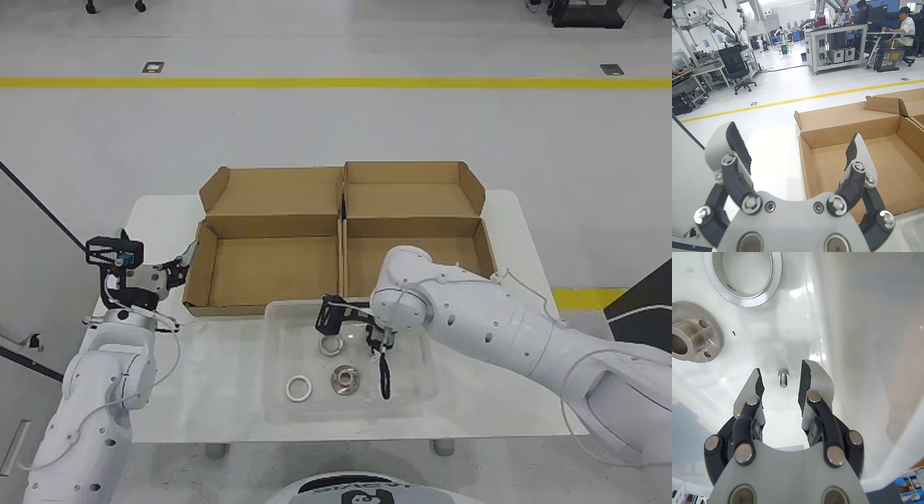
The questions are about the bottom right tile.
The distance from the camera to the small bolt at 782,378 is 135 mm.
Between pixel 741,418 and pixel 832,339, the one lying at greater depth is pixel 832,339.
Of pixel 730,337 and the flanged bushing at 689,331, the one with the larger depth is pixel 730,337.
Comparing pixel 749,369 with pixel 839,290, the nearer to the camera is pixel 839,290.
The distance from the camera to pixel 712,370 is 136 mm.
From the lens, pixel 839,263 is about 74 mm away.
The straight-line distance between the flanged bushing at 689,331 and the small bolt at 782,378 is 90 mm.
